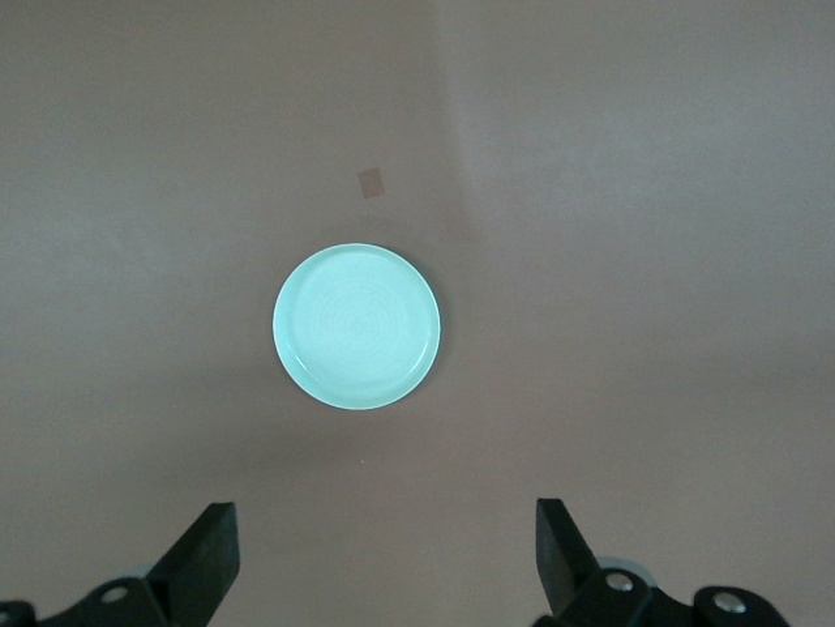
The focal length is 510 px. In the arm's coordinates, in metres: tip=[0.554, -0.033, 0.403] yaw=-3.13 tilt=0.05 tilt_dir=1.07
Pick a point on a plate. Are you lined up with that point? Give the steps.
Plate: pixel (355, 319)
Spot straight below the gripper: (422, 325)
Offset right in the picture ≈ -0.076 m
Offset up in the picture ≈ 0.008 m
Picture right, in the arm's axes = (cos(yaw), sin(yaw)) = (cos(-3.13), sin(-3.13)) = (-1.000, -0.012)
Picture up, in the arm's axes = (-sin(yaw), cos(yaw)) = (0.012, -1.000)
Move = offset right · picture right + offset up · picture up = -0.076 · (-1.000, -0.012) + 0.008 · (0.012, -1.000) = (0.076, -0.007) m
New position = tip + move = (0.554, -0.033) + (0.076, -0.007) = (0.630, -0.040) m
Length of the move = √(0.076² + (-0.007)²) = 0.076 m
Lined up (within 0.02 m)? 0.076 ≥ 0.02, so no
